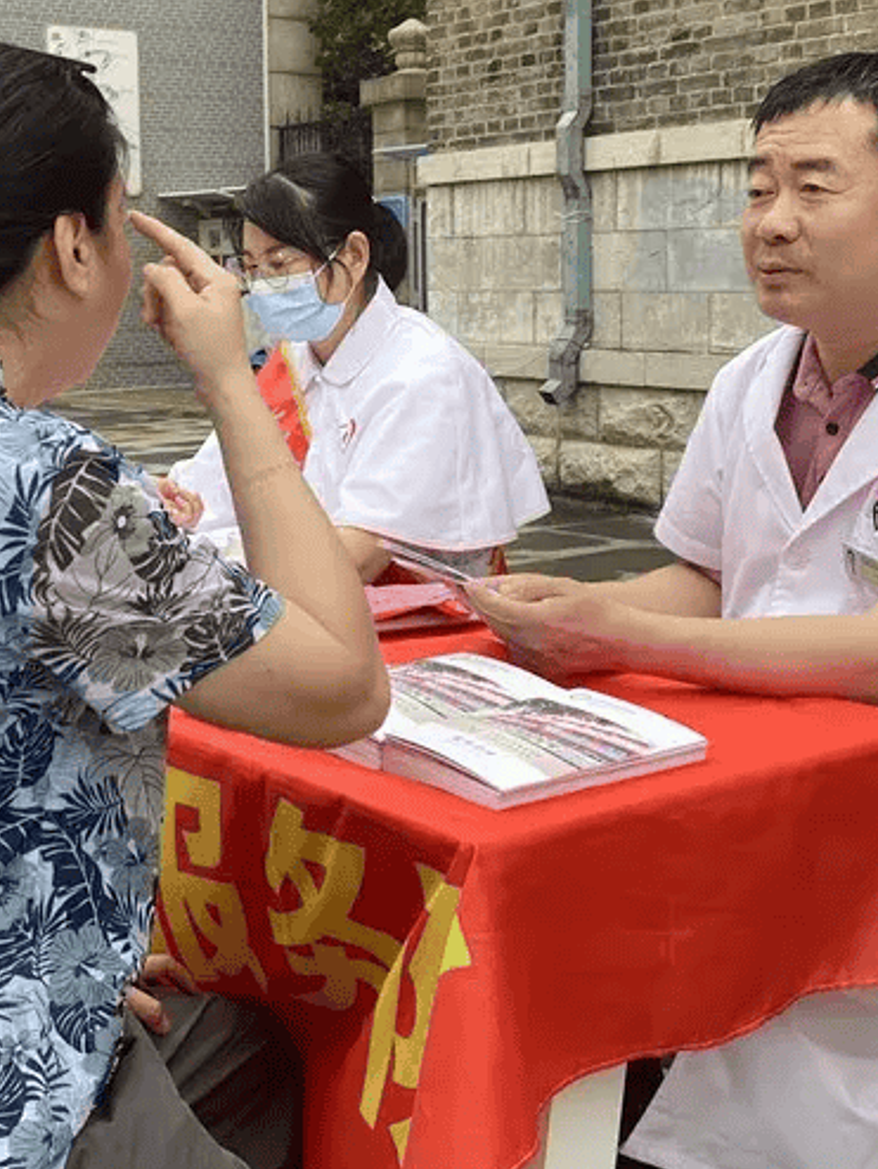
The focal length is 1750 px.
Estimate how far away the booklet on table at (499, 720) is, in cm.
180.1
